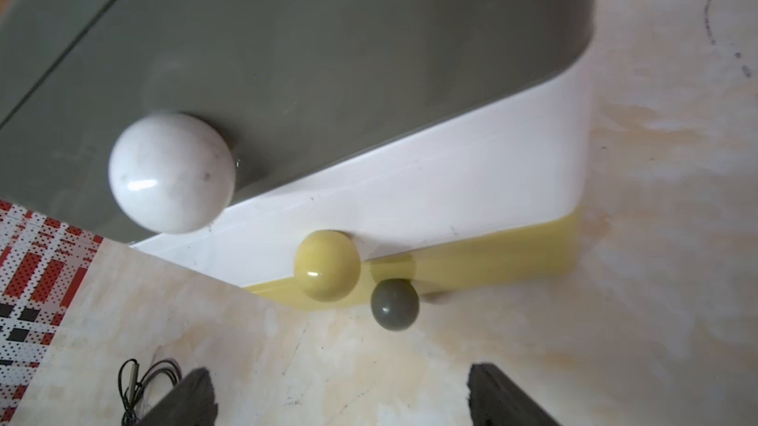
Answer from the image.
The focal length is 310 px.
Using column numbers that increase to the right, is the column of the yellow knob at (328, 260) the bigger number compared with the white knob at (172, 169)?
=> Yes
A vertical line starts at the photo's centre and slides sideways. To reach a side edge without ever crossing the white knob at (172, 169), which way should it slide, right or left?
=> Right
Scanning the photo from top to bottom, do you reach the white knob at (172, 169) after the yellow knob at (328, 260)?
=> No
